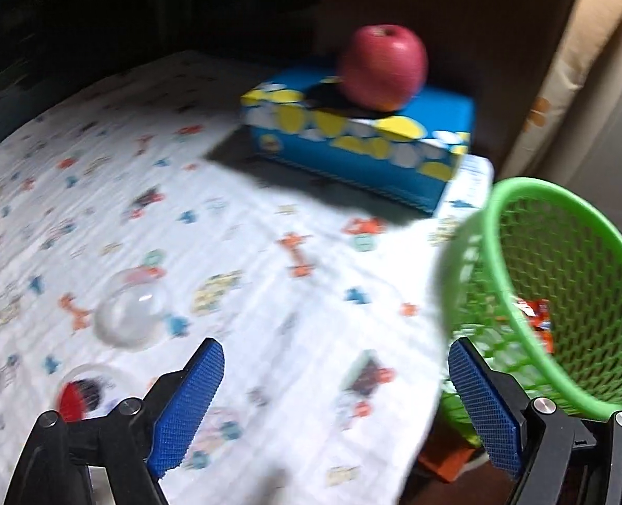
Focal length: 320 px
Find the depth of the spot at (x=103, y=74). [cm] Number only. 51.3
Find the depth of the spot at (x=571, y=279). [cm] Number only. 32.7
Find the depth of the patterned cloth near (x=257, y=267). [cm] Number only. 27.2
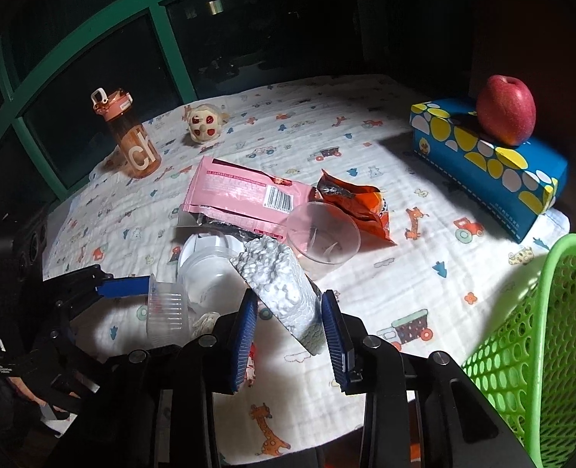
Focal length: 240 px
Find the depth of the white foam block near (x=283, y=284). [cm] Number only. 10.0
Find the depth of the spot at (x=178, y=173). [cm] Number only. 41.5
Find the depth of the orange bottle near (x=134, y=139). [cm] Number only. 39.4
